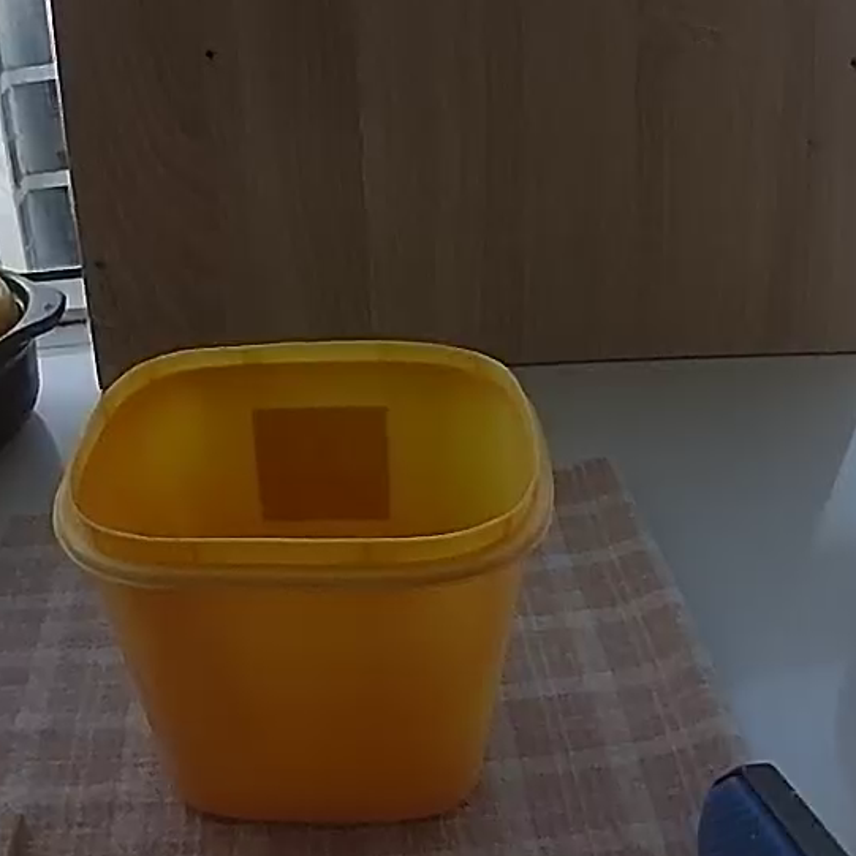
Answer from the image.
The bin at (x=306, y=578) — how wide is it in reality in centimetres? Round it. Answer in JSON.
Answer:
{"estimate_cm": 12}
